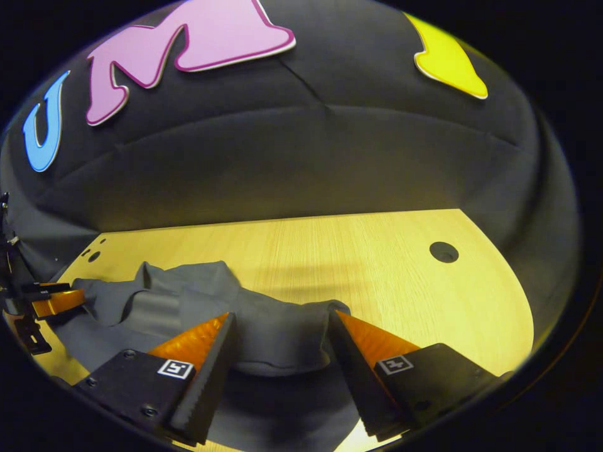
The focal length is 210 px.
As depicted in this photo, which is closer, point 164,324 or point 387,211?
point 164,324

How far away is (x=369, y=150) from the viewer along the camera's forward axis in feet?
0.900

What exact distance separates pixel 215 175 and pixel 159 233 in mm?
252

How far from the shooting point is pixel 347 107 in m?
0.219

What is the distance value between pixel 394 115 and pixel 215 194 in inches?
13.00

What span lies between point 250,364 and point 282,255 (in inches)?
7.57

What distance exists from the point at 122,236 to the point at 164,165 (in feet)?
1.209

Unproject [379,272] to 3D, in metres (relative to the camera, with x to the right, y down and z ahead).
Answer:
(0.107, 0.070, 0.252)

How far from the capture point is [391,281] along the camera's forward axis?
0.774 feet

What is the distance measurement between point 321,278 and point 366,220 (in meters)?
0.164

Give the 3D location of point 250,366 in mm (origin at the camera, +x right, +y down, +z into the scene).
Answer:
(-41, 147, 139)

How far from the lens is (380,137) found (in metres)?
0.254

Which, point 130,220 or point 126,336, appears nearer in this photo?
point 126,336

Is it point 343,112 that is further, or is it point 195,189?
point 195,189

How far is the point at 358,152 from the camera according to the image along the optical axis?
277 millimetres

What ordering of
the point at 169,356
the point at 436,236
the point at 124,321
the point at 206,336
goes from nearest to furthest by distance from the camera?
the point at 169,356 < the point at 206,336 < the point at 124,321 < the point at 436,236

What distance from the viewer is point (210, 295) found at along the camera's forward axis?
0.225 meters

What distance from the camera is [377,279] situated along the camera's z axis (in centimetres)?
24.3

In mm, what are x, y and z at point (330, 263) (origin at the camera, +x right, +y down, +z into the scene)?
(42, 61, 280)

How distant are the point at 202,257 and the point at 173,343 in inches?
10.20

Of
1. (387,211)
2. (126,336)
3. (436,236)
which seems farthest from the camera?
(387,211)

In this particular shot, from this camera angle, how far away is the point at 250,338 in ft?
0.548

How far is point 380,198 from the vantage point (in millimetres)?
350
